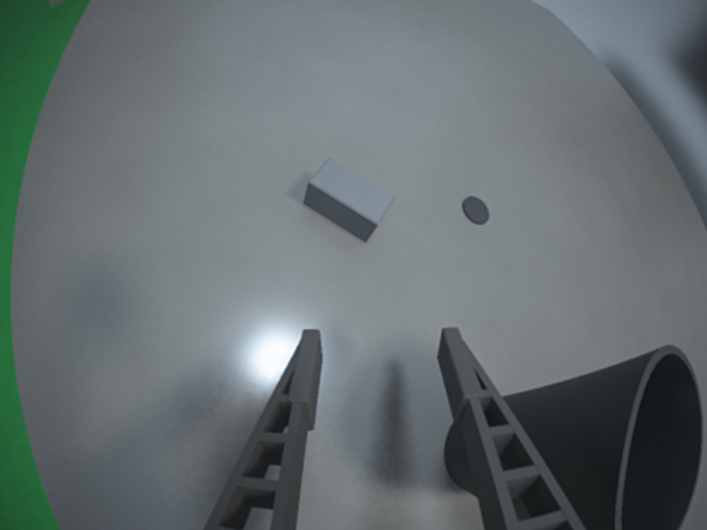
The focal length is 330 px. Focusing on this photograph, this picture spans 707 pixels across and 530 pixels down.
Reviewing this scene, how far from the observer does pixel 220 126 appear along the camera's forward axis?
0.182 m

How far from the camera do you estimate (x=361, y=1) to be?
0.293m

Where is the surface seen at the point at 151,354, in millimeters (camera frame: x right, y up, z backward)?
(-93, -41, -129)

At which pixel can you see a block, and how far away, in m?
(347, 200), 0.159 m

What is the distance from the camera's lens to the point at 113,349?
124 millimetres

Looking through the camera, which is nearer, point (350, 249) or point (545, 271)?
point (350, 249)

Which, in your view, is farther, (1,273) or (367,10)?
(1,273)

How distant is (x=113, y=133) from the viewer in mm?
162

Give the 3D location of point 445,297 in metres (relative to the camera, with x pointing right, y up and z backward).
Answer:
(0.051, -0.018, -0.179)

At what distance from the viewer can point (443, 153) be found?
0.727 ft

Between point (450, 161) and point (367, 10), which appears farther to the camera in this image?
point (367, 10)

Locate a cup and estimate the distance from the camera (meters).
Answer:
(597,451), 0.060 meters

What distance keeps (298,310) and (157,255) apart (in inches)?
3.03

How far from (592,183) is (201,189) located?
0.353 meters

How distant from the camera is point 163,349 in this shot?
0.131m

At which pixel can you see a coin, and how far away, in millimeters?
(475, 210), 206 millimeters

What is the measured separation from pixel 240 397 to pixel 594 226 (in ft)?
1.027

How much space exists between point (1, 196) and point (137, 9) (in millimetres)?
1259

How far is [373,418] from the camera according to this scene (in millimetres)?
145

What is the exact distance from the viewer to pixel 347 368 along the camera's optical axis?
0.151 metres
